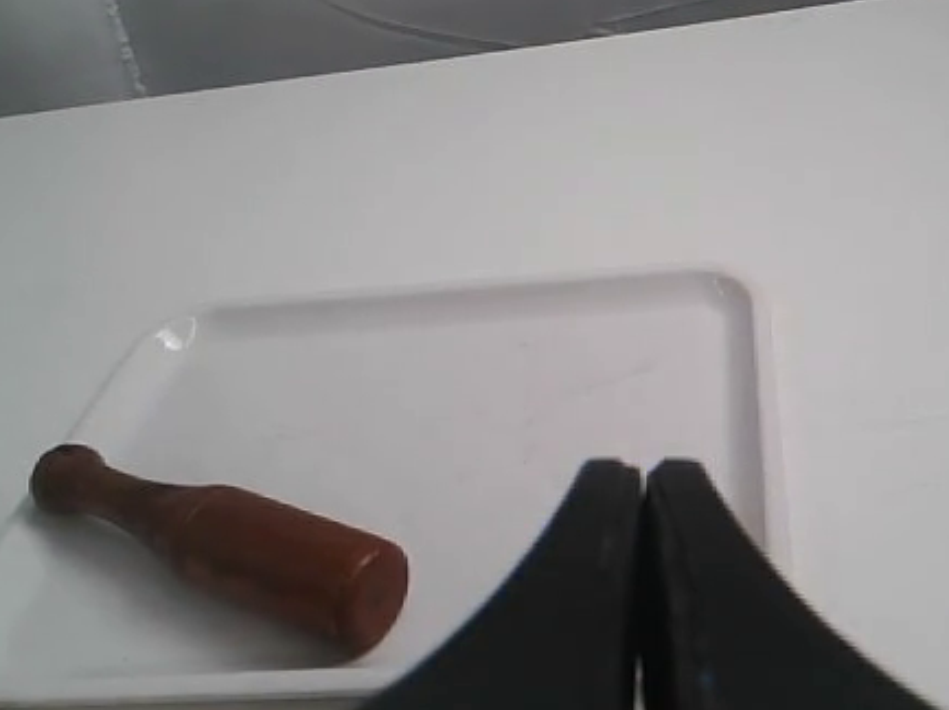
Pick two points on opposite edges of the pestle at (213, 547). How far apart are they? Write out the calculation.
True size: about 3.1 cm
Edges: (196, 588), (240, 488)
Apparent size = sqrt((240 - 196)^2 + (588 - 488)^2) = 109 px
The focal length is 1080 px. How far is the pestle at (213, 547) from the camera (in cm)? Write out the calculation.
Distance = focal length * true size / apparent size = 1080 * 3.1 / 109 = 30.7 cm
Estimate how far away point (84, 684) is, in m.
0.307
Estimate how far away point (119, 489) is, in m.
0.340
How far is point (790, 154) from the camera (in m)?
0.521
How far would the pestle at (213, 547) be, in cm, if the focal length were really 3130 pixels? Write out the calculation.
Distance = focal length * true size / apparent size = 3130 * 3.1 / 109 = 89.0 cm
